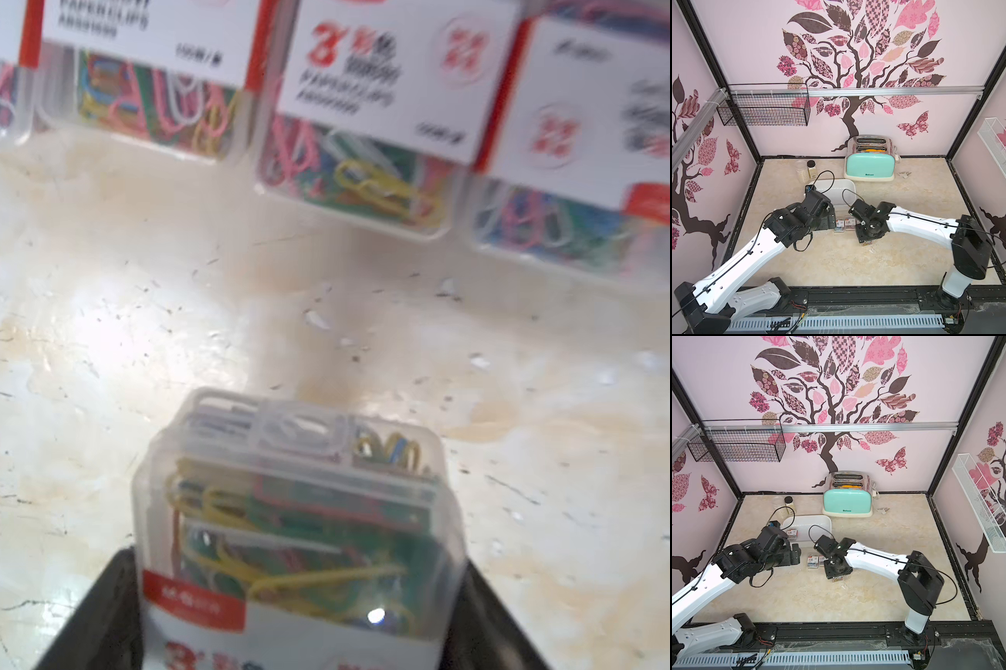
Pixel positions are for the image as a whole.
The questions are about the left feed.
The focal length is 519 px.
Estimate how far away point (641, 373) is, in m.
0.152
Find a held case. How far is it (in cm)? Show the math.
Position in the image: (279, 475)
Edges: (138, 573), (463, 573)
Span in the image = 463 - 138 = 325 px
Real span ~ 5.0 cm
Distance from the camera = focal length * real span / span in the image = 519 * 5.0 / 325 = 8.0 cm
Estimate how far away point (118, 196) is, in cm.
15.4
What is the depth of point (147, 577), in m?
0.083
